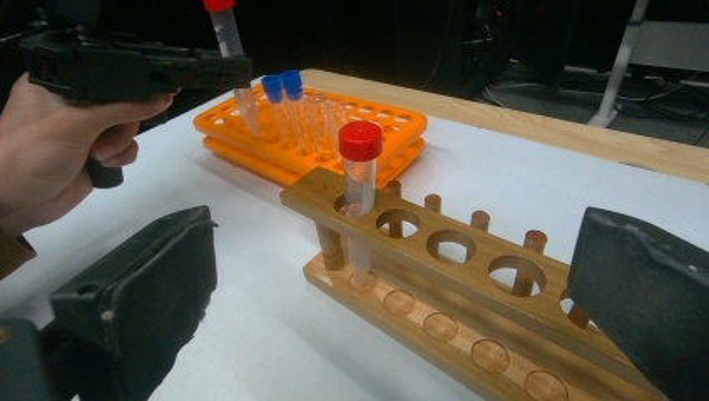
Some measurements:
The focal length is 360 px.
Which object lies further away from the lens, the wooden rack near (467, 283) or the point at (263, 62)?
the point at (263, 62)

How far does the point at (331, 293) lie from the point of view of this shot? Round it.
26 cm

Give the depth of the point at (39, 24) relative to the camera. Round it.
22 cm

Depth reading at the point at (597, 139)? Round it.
40 cm

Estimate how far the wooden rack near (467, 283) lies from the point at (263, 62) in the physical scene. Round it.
141 cm

